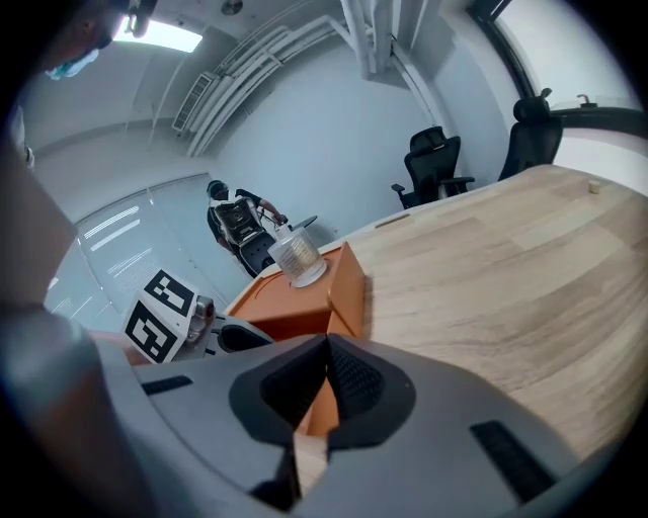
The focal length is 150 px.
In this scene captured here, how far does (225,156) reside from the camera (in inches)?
80.56

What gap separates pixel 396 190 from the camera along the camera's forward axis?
1.402 m

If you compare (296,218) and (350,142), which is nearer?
(350,142)

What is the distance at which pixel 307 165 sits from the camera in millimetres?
1884

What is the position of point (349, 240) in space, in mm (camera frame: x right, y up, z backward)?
(82, 64, -516)

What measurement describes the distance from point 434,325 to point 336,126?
2200mm

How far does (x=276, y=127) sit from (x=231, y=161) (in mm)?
1009

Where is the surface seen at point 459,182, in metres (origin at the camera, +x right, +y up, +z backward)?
(0.910, 0.523, -0.781)

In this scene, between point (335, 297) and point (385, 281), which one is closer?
point (335, 297)

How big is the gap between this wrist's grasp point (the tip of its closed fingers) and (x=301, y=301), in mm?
93

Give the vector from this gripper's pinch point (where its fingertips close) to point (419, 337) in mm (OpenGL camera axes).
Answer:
(110, -33, -36)

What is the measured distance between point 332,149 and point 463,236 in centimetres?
200.8

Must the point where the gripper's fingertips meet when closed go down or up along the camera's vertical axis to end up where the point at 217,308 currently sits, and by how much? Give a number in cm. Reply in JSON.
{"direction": "down", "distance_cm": 59.9}

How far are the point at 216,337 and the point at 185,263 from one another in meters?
2.168

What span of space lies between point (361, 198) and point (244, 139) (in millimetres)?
2043

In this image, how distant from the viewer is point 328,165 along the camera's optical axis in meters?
1.822

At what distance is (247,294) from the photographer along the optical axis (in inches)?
12.47

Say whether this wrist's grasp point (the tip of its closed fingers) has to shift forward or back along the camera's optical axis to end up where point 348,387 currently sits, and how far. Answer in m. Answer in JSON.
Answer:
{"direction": "back", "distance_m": 0.029}

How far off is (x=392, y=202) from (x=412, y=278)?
1.948 m

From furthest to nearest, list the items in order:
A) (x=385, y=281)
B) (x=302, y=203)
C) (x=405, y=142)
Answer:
(x=302, y=203)
(x=405, y=142)
(x=385, y=281)

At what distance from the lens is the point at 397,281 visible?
0.762 feet

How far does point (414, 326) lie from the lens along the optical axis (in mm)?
156

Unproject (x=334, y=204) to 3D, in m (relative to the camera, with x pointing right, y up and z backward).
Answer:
(0.125, 0.769, -2.090)

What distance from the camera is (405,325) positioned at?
164 mm

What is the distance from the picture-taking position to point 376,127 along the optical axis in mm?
1426

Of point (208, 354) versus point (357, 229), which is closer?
point (208, 354)

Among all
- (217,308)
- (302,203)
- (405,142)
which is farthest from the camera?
(302,203)
